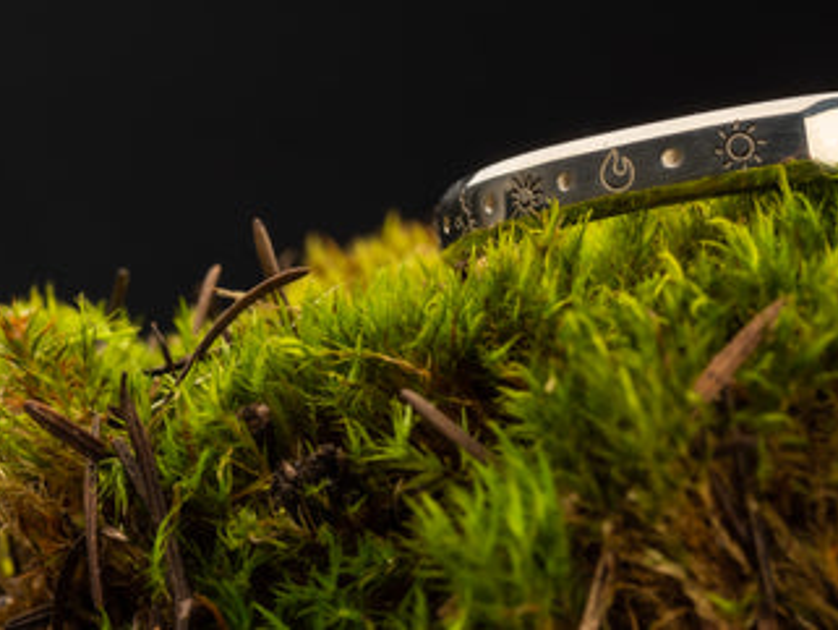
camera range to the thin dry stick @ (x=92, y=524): 11.9 cm
